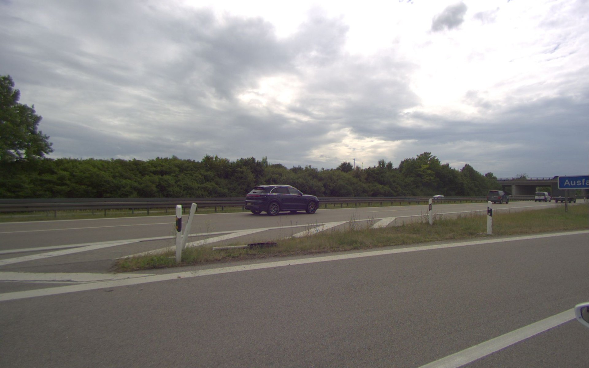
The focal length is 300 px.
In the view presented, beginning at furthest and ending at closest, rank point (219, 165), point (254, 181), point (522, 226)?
point (219, 165), point (254, 181), point (522, 226)

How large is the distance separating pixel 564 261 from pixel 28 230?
14210 millimetres

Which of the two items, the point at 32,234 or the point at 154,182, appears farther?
the point at 154,182

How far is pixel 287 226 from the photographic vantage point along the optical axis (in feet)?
35.1

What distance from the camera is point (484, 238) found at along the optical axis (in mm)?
8727

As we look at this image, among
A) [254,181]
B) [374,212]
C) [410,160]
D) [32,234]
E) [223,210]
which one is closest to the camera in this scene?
[32,234]

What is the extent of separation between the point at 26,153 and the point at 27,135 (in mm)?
2210

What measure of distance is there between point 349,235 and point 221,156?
40183 millimetres

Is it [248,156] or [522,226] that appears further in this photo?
[248,156]

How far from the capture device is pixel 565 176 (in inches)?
908

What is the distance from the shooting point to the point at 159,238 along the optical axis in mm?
8118

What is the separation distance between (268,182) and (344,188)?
15469mm

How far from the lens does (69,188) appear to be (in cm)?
3034

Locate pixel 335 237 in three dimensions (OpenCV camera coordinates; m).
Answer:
(1.02, 1.29, 7.93)

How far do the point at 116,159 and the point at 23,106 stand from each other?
30.5 feet

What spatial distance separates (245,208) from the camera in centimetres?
1578

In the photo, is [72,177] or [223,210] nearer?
[223,210]

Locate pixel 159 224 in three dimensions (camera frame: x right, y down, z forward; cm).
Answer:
(-504, 135, 1107)

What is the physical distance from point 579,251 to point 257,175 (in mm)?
39392

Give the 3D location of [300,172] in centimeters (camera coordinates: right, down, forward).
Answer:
(69, -225, 5221)

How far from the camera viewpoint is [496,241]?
8.26 m

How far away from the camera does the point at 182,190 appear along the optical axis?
35.5 m

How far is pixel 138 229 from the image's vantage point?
976 cm
